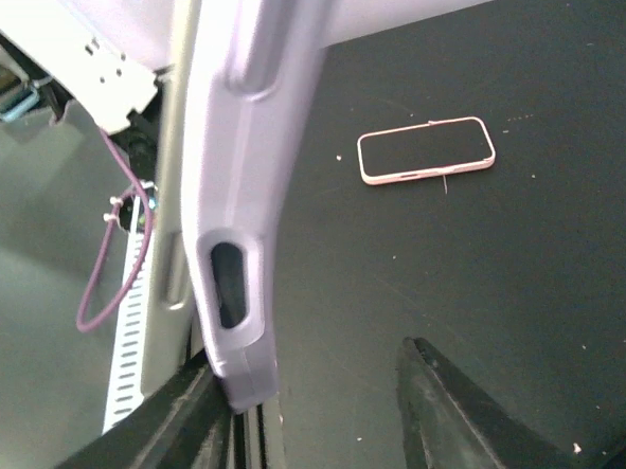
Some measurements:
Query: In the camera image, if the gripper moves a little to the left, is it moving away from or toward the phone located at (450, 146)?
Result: away from
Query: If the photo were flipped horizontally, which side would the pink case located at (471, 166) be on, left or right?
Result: left
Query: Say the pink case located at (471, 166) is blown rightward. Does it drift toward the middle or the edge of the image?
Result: the edge
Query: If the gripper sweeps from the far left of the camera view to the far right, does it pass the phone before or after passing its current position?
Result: after
